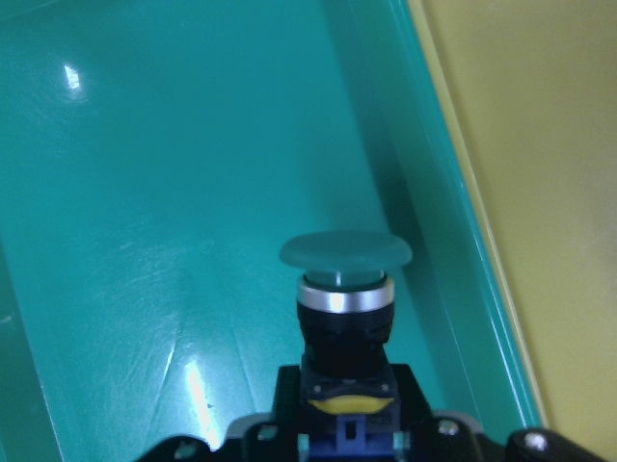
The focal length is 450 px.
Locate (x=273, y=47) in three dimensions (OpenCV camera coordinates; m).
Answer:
(-0.019, -0.093, 0.228)

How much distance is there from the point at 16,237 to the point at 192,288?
0.308 ft

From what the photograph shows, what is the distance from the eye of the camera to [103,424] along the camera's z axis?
227mm

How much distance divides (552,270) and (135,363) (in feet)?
0.711

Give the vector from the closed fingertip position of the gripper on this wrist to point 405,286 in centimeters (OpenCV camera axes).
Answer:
(3.5, -3.0, 6.2)

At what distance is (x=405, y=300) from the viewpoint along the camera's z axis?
222mm

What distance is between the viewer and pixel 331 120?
22.5 centimetres

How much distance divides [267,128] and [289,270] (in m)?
0.073

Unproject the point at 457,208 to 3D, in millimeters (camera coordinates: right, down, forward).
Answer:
(64, -10, 195)

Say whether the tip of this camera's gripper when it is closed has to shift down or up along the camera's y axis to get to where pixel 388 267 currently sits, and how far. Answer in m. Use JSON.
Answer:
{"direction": "up", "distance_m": 0.047}

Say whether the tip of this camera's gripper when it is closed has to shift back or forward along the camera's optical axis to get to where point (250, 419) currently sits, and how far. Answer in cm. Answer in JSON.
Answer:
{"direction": "back", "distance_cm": 2.6}

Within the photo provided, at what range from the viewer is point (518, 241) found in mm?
227

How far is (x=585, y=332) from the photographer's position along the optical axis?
0.743 feet

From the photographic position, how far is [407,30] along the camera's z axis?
0.197 metres

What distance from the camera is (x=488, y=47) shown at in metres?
0.231

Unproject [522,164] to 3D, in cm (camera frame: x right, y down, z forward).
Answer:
(10.8, -3.4, 22.8)

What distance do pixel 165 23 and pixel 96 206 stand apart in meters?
0.101

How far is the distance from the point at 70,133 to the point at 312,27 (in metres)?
0.135

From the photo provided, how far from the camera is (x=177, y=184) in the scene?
22.8 cm

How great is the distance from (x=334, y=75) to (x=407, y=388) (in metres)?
0.155

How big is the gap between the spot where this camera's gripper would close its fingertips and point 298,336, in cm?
6.8

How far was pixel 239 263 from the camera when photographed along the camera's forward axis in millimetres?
227
